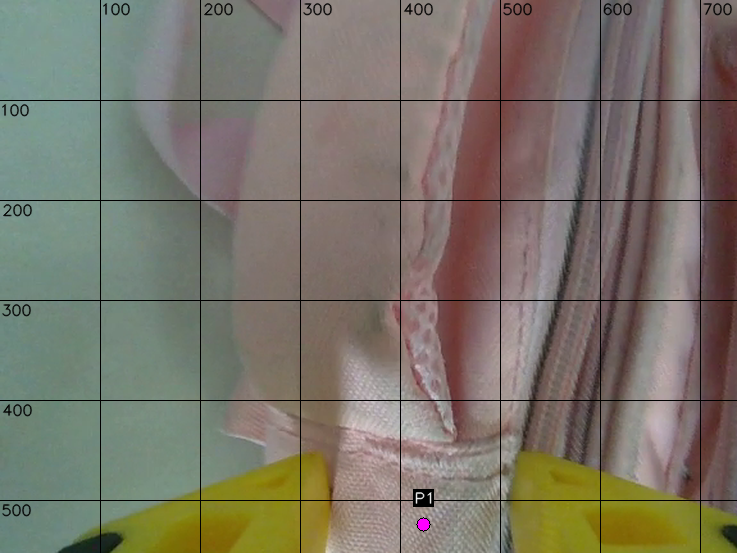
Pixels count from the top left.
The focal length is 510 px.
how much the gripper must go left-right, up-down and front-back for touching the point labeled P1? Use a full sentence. Using the gripper's own axes, the move from the fingertips to the point labeled P1 is 0.1 centimeters to the right, 0.2 centimeters down and 0.8 centimeters back.
